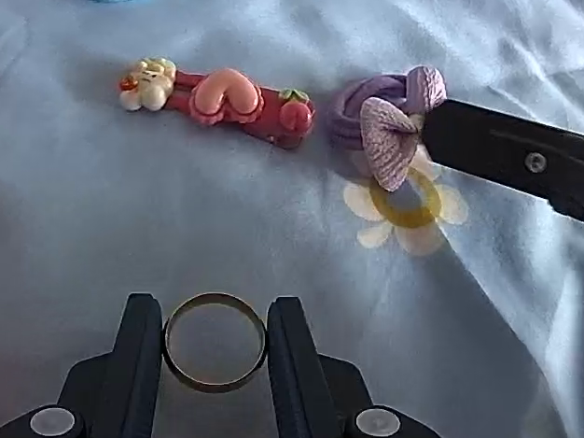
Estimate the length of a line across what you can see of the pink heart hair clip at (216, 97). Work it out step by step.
True size: about 5.8 cm
Edge pixels: (124, 75), (313, 121)
Apparent size = sqrt((313 - 124)^2 + (121 - 75)^2) = 195 px
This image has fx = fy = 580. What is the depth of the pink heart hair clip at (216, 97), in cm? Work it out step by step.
Distance from the camera = focal length * true size / apparent size = 580 * 5.8 / 195 = 17.3 cm
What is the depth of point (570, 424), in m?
0.130
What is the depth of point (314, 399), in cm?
8.5
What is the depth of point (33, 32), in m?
0.179
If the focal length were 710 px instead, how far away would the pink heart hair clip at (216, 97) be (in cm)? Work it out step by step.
Distance from the camera = focal length * true size / apparent size = 710 * 5.8 / 195 = 21.1 cm
